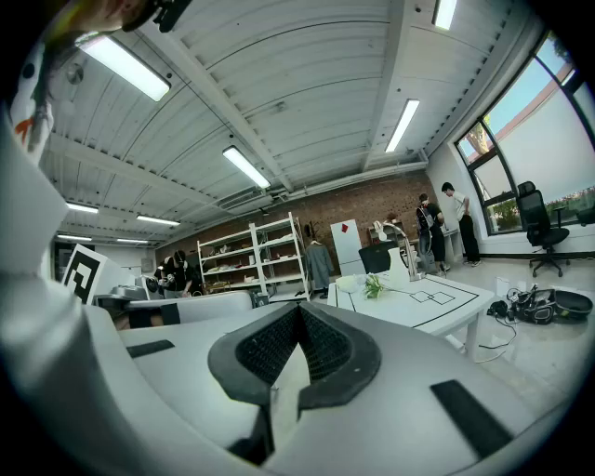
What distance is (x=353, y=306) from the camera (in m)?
0.571

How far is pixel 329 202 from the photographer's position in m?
3.513

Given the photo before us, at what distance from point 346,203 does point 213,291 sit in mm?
4217

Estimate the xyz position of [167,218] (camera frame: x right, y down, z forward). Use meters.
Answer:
(-4.158, -0.473, 3.515)

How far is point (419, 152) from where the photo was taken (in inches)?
106.04

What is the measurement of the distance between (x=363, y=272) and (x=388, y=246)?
1283 millimetres

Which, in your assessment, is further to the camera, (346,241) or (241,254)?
(241,254)

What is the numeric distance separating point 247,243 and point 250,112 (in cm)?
310.7

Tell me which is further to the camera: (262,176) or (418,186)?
(418,186)

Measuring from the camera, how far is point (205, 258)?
3581mm

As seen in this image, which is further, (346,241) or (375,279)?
(346,241)

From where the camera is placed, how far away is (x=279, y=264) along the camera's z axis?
3.612 metres

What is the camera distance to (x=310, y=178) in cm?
346.3

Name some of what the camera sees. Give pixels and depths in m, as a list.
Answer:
- white vase [403, 266]: 0.595 m
- flowers [373, 285]: 0.594 m

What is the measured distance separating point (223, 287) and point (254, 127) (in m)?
3.466

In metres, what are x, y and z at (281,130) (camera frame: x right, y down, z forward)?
(-0.265, -1.533, 1.837)

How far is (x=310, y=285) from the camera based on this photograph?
3235mm

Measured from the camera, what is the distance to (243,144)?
1.926 meters
